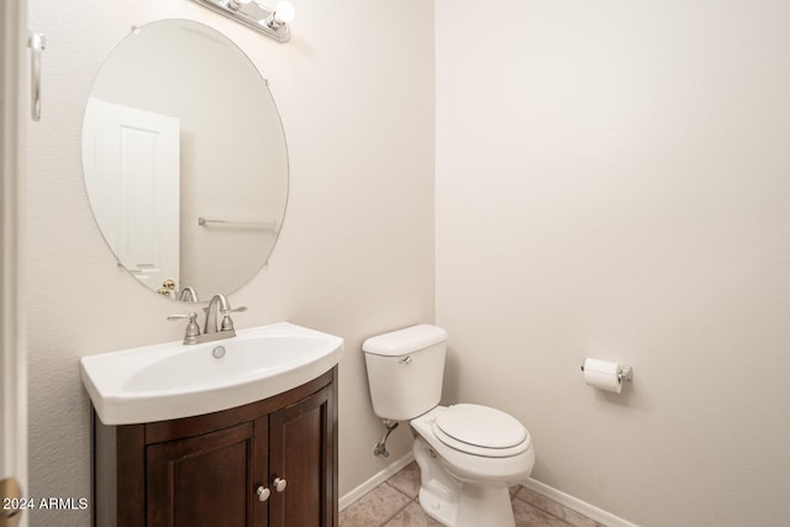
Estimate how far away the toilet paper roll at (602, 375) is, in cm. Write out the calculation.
Edge pixels: (582, 371), (622, 379)
Real span ≈ 16.3 cm
Span in the image = √((622 - 582)² + (379 - 371)²) = 41 px
Focal length ≈ 350 px
Depth = focal length × real span / span in the image = 350 × 16.3 / 41 = 139.1 cm
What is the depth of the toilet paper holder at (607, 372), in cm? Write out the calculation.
Edge pixels: (581, 369), (632, 379)
Real span ≈ 21.2 cm
Span in the image = √((632 - 581)² + (379 - 369)²) = 52 px
Depth = focal length × real span / span in the image = 350 × 21.2 / 52 = 142.7 cm
